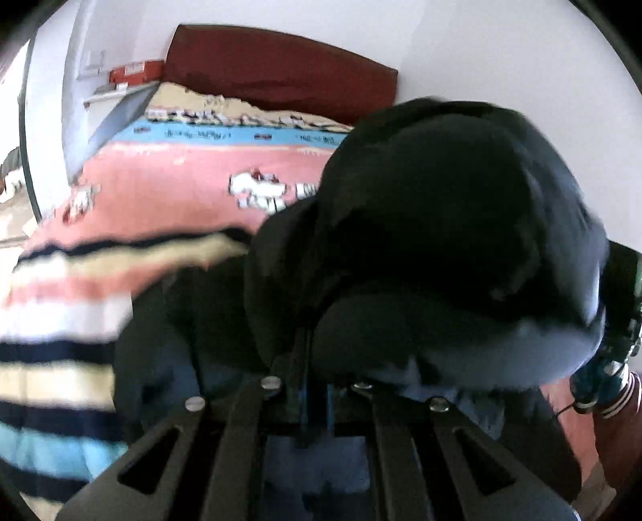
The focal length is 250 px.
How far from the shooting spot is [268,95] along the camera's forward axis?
3.664ft

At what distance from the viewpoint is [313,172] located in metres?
0.683

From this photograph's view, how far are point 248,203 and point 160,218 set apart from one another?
17.6 centimetres

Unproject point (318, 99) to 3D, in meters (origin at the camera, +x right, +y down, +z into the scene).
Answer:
(0.006, -1.012, 1.224)

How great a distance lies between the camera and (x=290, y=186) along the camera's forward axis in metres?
0.577

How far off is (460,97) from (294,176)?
43.58 inches

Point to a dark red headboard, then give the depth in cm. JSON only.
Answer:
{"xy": [281, 72], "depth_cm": 104.5}

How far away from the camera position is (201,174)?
49.8cm

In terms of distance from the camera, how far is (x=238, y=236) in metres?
0.354

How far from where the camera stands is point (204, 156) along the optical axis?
23.21 inches

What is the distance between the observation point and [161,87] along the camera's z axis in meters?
0.835

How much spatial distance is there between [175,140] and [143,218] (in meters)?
0.514

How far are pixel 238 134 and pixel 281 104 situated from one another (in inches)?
22.42

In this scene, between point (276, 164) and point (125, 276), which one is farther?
point (276, 164)

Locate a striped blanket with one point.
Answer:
[52,321]

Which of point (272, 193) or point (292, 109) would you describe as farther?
point (292, 109)

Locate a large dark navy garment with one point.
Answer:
(441, 225)

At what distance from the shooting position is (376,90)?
128.2 cm

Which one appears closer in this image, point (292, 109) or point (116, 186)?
point (116, 186)

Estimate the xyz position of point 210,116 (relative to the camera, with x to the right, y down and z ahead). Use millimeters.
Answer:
(-488, -699, 896)
